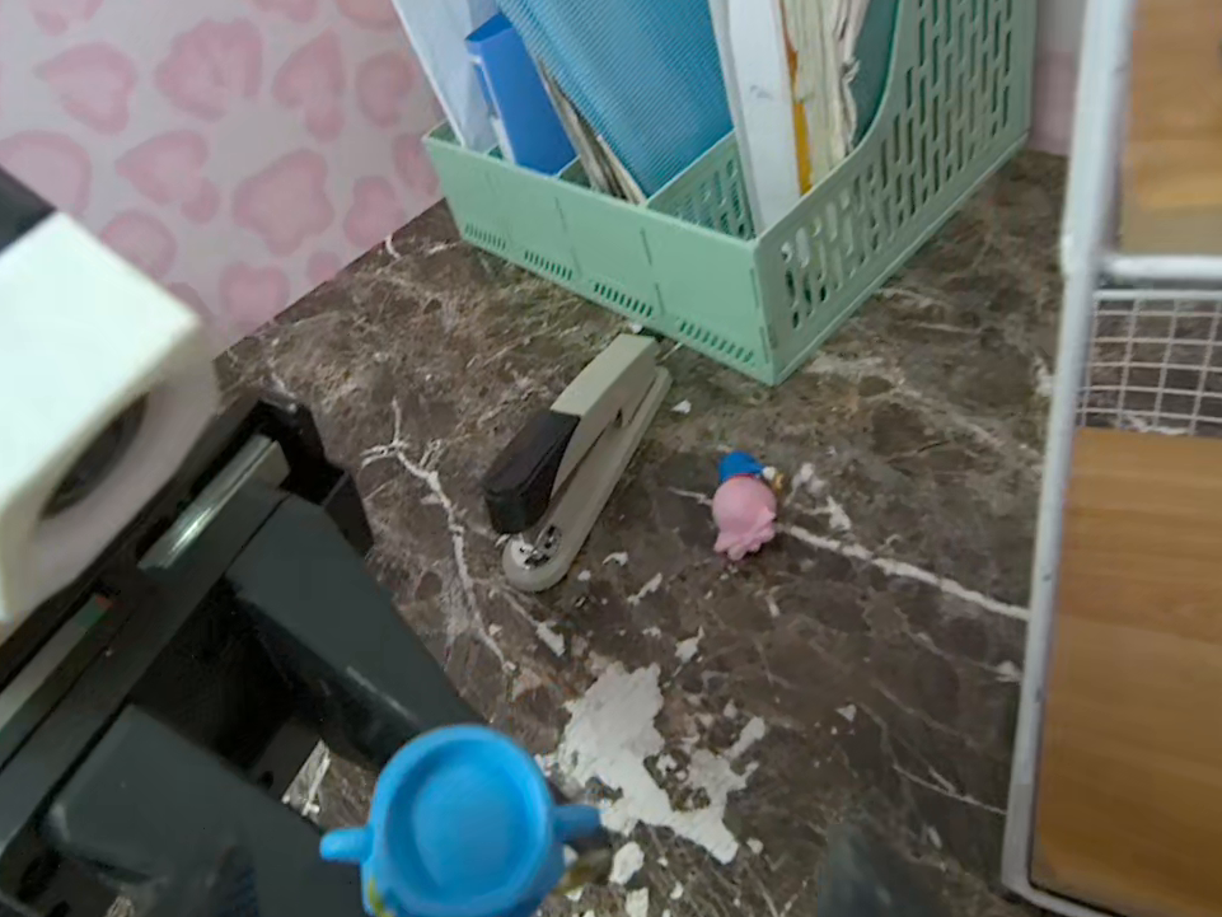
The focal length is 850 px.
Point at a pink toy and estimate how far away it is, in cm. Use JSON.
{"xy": [743, 510], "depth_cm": 39.8}
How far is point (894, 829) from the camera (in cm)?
30.7
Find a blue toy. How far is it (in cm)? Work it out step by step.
Location: (463, 847)
Opposite edges: (383, 769), (537, 913)
Apparent size = sqrt((537 - 383)^2 + (913 - 769)^2) = 211 px
True size ≈ 2.6 cm
Distance from the camera = focal length * true size / apparent size = 850 * 2.6 / 211 = 10.5 cm
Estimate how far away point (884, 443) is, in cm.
42.8
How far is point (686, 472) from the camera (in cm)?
45.5
